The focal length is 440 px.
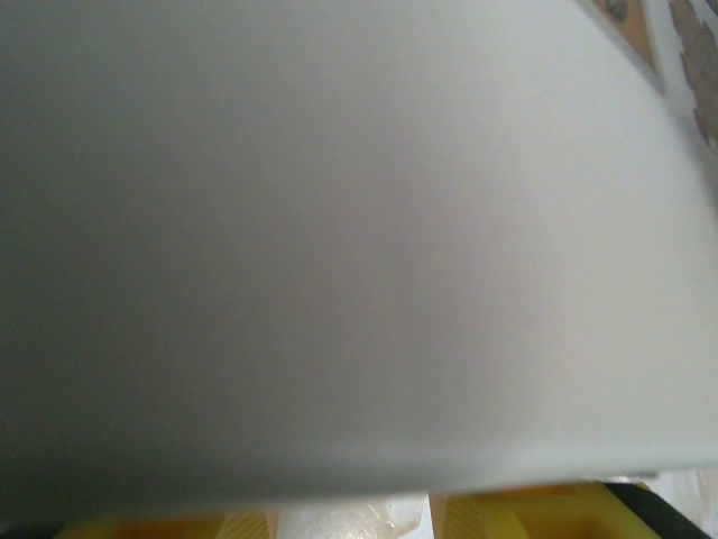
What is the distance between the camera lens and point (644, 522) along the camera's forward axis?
55mm

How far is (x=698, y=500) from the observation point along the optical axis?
22.9 cm

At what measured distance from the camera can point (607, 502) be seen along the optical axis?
0.191ft
